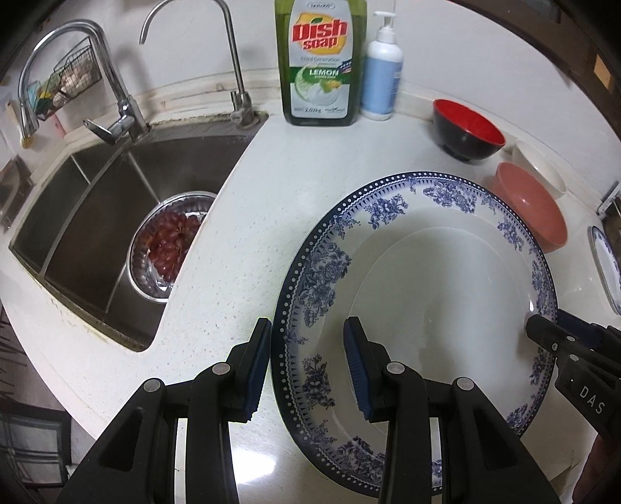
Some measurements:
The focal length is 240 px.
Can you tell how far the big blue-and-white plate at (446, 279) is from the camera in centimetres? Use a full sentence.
The camera is separated from the big blue-and-white plate at (446, 279) by 13.5 centimeters.
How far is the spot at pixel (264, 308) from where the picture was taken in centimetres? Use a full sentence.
The estimated depth of the spot at pixel (264, 308) from the camera is 18.4 centimeters.
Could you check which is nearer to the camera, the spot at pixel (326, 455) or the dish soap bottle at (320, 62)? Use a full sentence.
Measured from the camera, the closer of the spot at pixel (326, 455) and the dish soap bottle at (320, 62) is the spot at pixel (326, 455).
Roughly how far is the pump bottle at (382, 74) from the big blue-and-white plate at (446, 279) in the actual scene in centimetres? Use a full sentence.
The actual distance between the pump bottle at (382, 74) and the big blue-and-white plate at (446, 279) is close to 29.7 centimeters.
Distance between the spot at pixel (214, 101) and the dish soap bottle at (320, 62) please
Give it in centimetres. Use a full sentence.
Between the spot at pixel (214, 101) and the dish soap bottle at (320, 62), the distance is 27.3 centimeters.
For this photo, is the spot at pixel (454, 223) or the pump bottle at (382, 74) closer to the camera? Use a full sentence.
Of the spot at pixel (454, 223) and the pump bottle at (382, 74), the camera is closer to the spot at pixel (454, 223).
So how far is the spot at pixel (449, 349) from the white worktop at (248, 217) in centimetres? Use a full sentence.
distance from the spot at pixel (449, 349) to the white worktop at (248, 217) is roughly 20.4 centimeters
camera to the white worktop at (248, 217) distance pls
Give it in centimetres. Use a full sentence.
The distance between the lens and the white worktop at (248, 217) is 22.7 centimeters.
